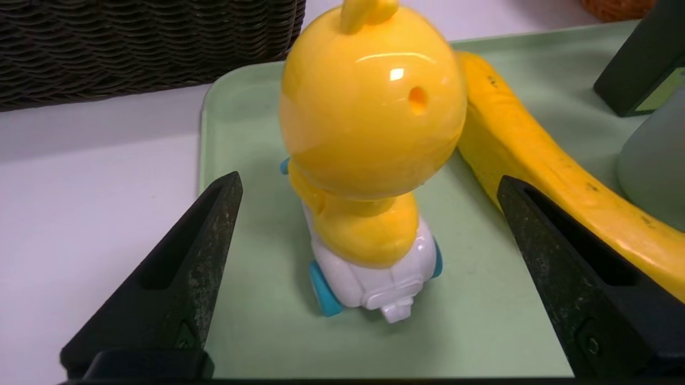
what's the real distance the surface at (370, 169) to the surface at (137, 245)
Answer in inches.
Approximately 6 in.
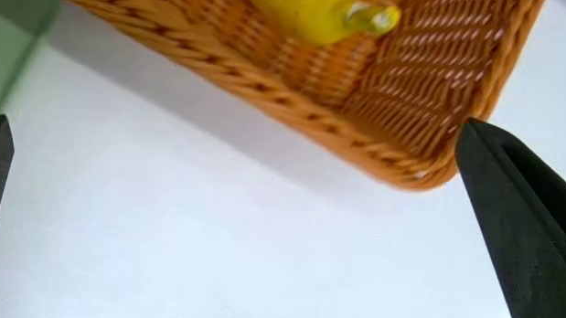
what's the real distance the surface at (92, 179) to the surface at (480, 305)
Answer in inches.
Approximately 11 in.
